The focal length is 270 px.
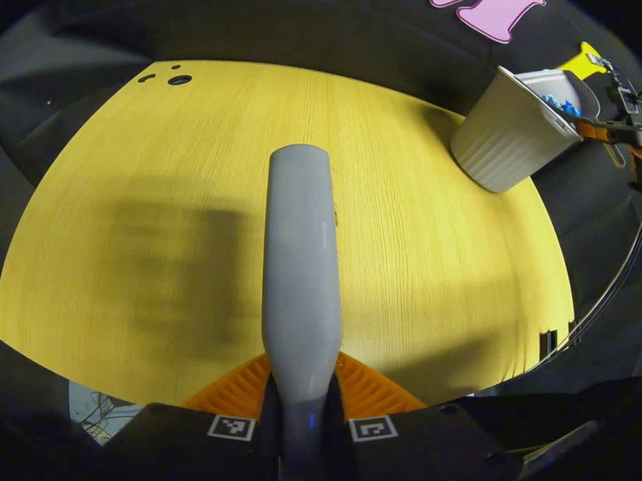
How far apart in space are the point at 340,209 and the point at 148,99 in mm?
385

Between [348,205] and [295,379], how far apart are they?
23.2 centimetres

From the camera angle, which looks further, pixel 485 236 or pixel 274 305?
pixel 485 236

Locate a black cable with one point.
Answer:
(618,279)

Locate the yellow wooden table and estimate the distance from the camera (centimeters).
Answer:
[436, 262], 29.0 centimeters

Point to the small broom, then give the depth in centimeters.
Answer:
(299,262), 11.0 centimeters

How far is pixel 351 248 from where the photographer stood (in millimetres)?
270

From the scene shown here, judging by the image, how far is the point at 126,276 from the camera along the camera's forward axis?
0.667 ft

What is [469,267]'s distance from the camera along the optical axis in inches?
11.97

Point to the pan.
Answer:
[559, 94]

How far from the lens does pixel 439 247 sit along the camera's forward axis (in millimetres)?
300

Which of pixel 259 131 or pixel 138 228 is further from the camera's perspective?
pixel 259 131

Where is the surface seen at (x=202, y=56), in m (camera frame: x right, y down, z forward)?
(-0.237, -0.434, 0.370)

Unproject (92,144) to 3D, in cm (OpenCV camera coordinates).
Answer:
(-33.1, -15.8, 24.7)

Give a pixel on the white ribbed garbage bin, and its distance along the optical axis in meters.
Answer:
[510, 139], 0.296 meters

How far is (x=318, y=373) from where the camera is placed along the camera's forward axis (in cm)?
9.6

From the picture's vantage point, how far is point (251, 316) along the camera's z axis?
8.81 inches

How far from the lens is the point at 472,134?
0.36 m

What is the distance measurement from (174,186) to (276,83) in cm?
29.2

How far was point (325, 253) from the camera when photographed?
115 mm

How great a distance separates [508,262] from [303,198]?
1.239 feet
